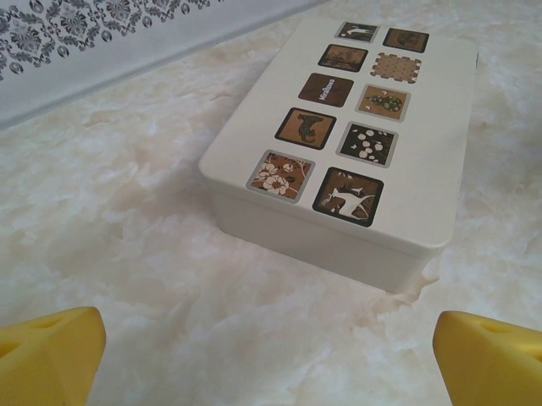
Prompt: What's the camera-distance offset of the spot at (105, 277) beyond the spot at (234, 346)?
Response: 0.040 m more distance.

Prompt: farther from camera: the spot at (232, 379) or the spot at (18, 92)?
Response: The spot at (18, 92) is the farther one.

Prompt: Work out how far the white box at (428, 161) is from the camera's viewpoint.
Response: Roughly 0.233 m.

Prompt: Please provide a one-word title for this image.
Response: Box

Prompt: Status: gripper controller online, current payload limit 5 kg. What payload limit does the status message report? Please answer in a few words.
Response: 5 kg

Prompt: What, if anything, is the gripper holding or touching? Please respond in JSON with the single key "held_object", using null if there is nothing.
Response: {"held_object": null}

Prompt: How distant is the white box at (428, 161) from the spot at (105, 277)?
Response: approx 0.278 m

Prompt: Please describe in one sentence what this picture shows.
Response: A white rectangular box with two rows of decorative square pictures on its lid rests on a pale marbled surface, with yellow gripper fingers visible at the lower corners.

